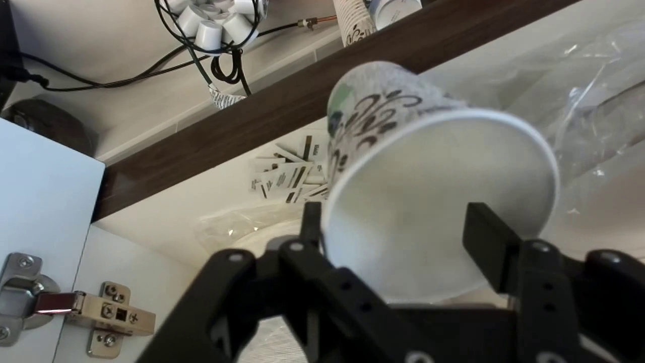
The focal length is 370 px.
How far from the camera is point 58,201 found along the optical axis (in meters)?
0.277

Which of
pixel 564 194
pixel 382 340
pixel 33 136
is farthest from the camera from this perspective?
pixel 33 136

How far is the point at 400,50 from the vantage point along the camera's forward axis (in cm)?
23.7

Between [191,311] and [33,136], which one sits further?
[33,136]

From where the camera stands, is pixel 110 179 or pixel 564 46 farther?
pixel 110 179

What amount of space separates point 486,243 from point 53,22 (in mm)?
1001

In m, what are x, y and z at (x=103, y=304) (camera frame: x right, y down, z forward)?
(-0.160, 0.088, 0.267)

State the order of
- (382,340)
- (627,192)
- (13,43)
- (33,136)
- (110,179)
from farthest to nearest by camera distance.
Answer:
1. (13,43)
2. (110,179)
3. (33,136)
4. (627,192)
5. (382,340)

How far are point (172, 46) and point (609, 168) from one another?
92.6 cm

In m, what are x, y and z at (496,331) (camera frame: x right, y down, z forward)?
(0.040, 0.035, 0.087)

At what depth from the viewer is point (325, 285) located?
0.094m

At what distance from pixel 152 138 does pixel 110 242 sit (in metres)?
0.718

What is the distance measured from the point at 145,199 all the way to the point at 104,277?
0.237ft

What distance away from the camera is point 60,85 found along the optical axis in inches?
36.36

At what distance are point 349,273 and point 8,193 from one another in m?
0.268

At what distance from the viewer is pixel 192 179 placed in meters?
0.272

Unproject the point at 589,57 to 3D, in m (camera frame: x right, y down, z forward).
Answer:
(0.133, -0.063, 0.186)

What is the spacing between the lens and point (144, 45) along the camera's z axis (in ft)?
2.871

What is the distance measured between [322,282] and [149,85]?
1.012 metres

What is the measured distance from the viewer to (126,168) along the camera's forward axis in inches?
12.44

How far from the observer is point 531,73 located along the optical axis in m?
0.198

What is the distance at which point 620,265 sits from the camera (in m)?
0.109

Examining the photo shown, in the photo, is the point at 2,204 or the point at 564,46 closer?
the point at 564,46
